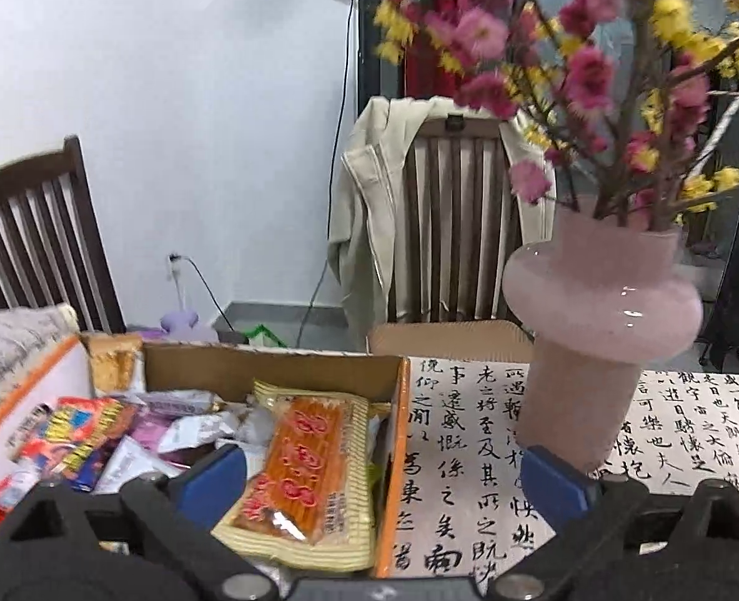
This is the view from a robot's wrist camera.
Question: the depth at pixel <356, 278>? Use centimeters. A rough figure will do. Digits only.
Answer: 113

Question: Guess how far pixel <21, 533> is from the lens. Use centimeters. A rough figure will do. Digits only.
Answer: 6

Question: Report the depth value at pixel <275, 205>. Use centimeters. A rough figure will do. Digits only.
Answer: 171

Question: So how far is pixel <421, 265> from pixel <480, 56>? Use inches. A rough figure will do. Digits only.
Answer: 36

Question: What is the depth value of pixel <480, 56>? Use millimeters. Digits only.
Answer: 206

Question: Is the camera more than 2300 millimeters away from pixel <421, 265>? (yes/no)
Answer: No

